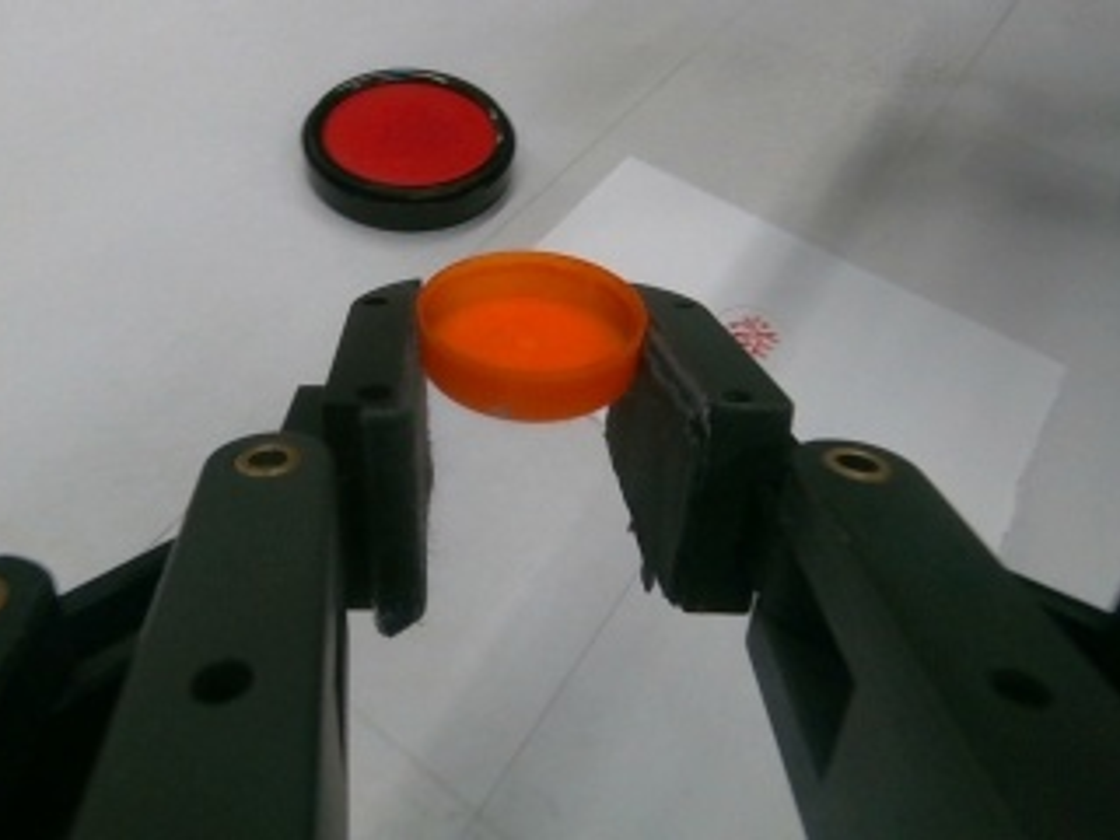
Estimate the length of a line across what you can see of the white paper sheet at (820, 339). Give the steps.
Actual size ≈ 14.4 cm
Edge pixels: (583, 205), (1028, 456)
Apparent size = √((1028 − 583)² + (456 − 205)²) = 511 px
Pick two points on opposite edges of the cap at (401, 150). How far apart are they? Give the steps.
Actual size ≈ 6.4 cm
Edge pixels: (306, 150), (512, 150)
Apparent size = 512 − 306 = 206 px
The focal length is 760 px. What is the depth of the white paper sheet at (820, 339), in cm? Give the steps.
Distance = focal length × actual size / apparent size = 760 × 14.4 / 511 = 21.4 cm
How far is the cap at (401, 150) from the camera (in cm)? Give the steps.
Distance = focal length × actual size / apparent size = 760 × 6.4 / 206 = 23.6 cm
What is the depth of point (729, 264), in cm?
23.4
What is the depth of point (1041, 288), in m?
0.236
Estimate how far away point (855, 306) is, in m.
0.227
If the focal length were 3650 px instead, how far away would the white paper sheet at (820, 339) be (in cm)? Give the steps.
Distance = focal length × actual size / apparent size = 3650 × 14.4 / 511 = 102.9 cm
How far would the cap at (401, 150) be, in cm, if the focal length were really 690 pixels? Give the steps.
Distance = focal length × actual size / apparent size = 690 × 6.4 / 206 = 21.4 cm
